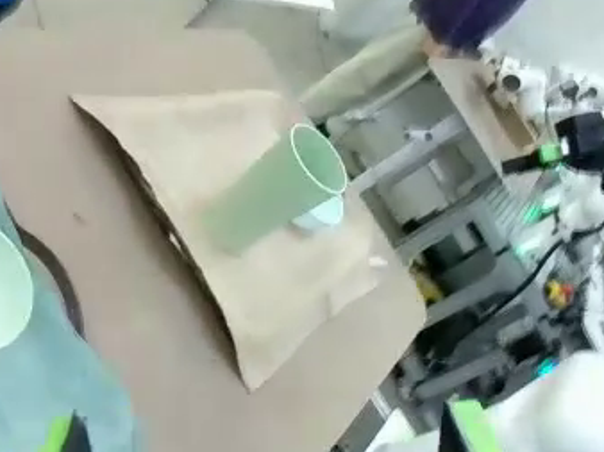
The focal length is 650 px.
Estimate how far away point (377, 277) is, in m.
1.021
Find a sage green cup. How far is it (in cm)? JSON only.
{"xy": [301, 172], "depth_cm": 66.2}
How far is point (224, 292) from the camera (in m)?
0.718
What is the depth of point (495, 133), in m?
2.221
